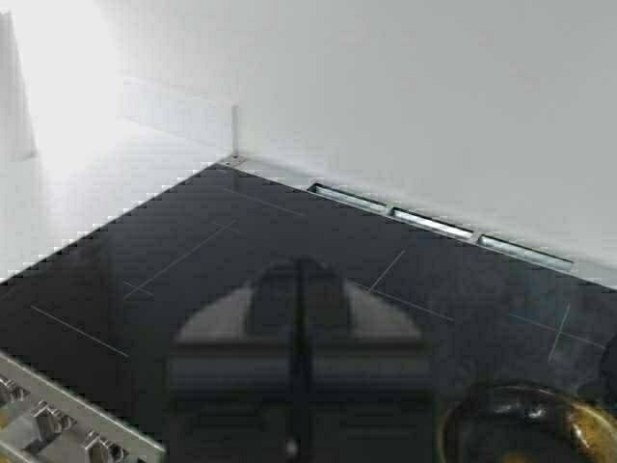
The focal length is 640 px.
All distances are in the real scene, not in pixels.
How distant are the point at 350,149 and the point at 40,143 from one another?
18.93 inches

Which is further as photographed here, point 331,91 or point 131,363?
point 331,91

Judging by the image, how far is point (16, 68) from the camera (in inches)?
35.05

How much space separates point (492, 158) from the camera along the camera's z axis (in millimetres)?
846

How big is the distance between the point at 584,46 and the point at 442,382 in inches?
16.35

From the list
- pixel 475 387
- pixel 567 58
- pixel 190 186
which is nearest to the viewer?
pixel 475 387

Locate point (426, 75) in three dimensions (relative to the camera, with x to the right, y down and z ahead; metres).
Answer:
(0.146, -0.221, 0.823)

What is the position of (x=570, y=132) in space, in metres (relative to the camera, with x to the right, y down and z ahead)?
(0.315, -0.143, 0.792)

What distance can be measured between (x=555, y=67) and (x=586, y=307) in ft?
0.95

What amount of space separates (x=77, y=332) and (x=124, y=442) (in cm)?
13.6

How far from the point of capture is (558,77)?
76.4 cm

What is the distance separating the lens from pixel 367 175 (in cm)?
92.7

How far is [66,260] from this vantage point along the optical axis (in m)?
0.75

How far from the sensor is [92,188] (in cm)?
88.8

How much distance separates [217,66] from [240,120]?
0.08m

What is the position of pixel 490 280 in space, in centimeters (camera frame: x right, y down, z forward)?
(22.2, 3.8, 80.7)

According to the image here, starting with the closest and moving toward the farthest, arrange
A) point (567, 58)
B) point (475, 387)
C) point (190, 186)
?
point (475, 387)
point (567, 58)
point (190, 186)

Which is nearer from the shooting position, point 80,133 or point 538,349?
point 538,349

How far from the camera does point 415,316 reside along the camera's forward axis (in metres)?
0.73

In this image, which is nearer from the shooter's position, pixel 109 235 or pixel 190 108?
pixel 109 235

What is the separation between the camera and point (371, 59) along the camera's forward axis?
33.06 inches

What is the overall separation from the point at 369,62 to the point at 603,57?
0.28 m

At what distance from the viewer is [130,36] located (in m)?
0.96
